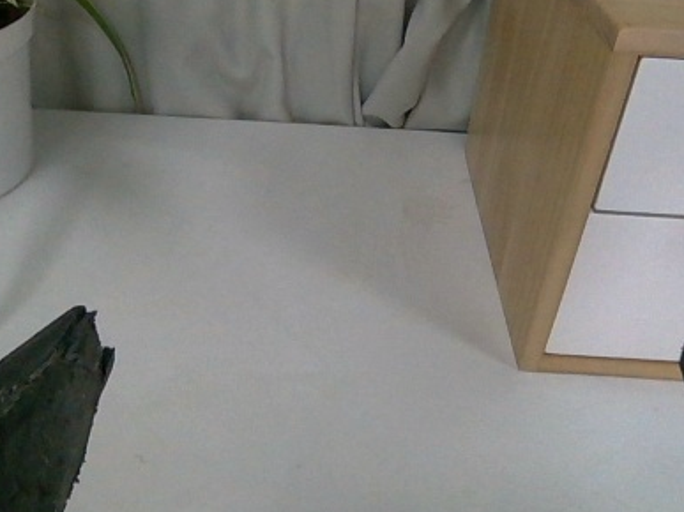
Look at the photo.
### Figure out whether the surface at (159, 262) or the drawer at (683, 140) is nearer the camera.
The drawer at (683, 140).

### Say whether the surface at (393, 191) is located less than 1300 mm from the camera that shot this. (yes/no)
Yes.

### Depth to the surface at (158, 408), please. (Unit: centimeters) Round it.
38 cm.

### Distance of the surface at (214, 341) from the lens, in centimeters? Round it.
42 cm.

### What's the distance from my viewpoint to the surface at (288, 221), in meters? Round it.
0.52 m.

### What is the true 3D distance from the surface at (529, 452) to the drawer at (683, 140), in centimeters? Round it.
17 cm.

